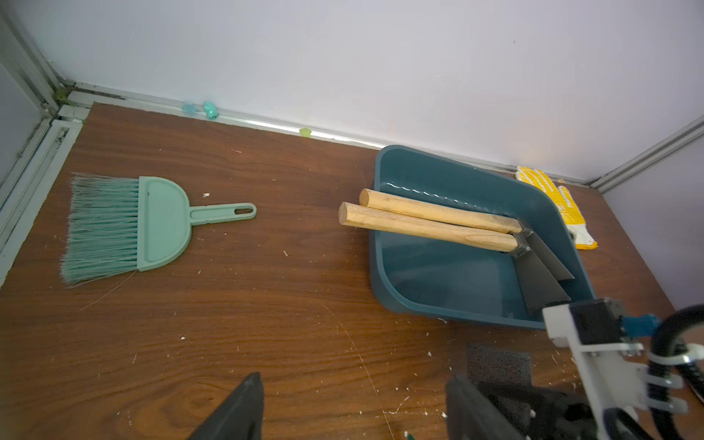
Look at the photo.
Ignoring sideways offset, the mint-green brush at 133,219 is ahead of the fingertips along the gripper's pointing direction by 20.7 centimetres.
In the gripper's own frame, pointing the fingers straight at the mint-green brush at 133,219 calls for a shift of 25.7 centimetres to the left and 2.3 centimetres down.
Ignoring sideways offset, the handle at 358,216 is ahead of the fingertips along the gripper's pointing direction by 19.1 centimetres.
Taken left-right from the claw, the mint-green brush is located 25.7 centimetres to the left.
